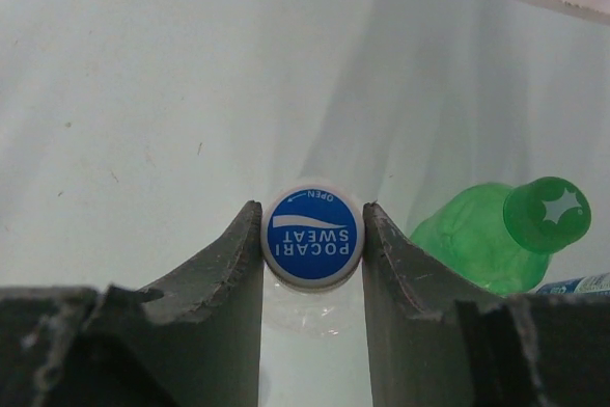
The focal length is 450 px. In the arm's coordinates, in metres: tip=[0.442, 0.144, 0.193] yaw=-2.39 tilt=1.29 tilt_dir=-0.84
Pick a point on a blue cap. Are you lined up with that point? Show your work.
Blue cap: pixel (311, 224)
Spot straight below the gripper: (314, 214)
Offset right in the image ≈ -0.002 m
Offset up in the image ≈ -0.011 m
Image right, in the arm's axes = (cos(yaw), sin(yaw)) = (cos(-2.39), sin(-2.39)) = (-0.731, -0.683)
Image up, in the arm's axes = (-sin(yaw), cos(yaw)) = (0.683, -0.731)
Move = offset right × image right + offset up × image up = -0.002 × (-0.731, -0.683) + (-0.011) × (0.683, -0.731) = (-0.006, 0.009) m
Goal = tip + move = (0.442, 0.144) + (-0.006, 0.009) = (0.436, 0.153) m
Distance to move = √((-0.006)² + 0.009²) = 0.011 m
Lined up (within 0.02 m)? 0.011 < 0.02, so yes
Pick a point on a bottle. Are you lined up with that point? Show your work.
Bottle: pixel (495, 233)
Spot straight below the gripper: (314, 214)
Offset right in the image ≈ 0.088 m
Offset up in the image ≈ 0.008 m (measured parallel to the ground, though from here the point appears below the landing spot)
Image right, in the arm's axes = (cos(yaw), sin(yaw)) = (cos(-2.39), sin(-2.39)) = (-0.731, -0.683)
Image up, in the arm's axes = (-sin(yaw), cos(yaw)) = (0.683, -0.731)
Move = offset right × image right + offset up × image up = 0.088 × (-0.731, -0.683) + 0.008 × (0.683, -0.731) = (-0.059, -0.066) m
Goal = tip + move = (0.442, 0.144) + (-0.059, -0.066) = (0.383, 0.078) m
Distance to move = √((-0.059)² + (-0.066)²) = 0.089 m
Lined up (within 0.02 m)? 0.089 ≥ 0.02, so no
